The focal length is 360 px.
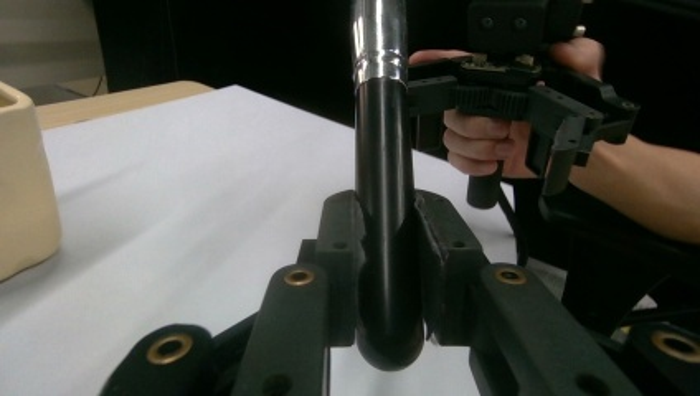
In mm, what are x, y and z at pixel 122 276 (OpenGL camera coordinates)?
(-156, -54, -244)

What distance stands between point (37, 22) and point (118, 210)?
1.520m

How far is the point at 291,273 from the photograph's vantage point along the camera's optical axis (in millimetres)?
72

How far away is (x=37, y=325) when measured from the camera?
202 millimetres

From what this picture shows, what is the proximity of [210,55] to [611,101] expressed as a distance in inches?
53.13

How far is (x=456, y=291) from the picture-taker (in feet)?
0.244

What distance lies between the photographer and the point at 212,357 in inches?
2.29

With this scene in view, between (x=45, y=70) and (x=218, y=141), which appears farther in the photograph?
(x=45, y=70)

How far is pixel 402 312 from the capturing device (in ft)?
0.293

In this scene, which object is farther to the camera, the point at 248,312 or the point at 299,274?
the point at 248,312

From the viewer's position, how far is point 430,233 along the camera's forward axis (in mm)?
86

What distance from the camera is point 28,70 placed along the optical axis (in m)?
1.330

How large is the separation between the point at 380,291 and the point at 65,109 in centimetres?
53.8

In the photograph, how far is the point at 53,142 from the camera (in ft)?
1.159

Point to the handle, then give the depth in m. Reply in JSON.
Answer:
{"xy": [383, 205], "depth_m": 0.098}

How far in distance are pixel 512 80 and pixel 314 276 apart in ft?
0.652

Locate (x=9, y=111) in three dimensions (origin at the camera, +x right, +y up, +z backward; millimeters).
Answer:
(-174, 44, -181)

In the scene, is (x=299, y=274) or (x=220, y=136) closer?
(x=299, y=274)
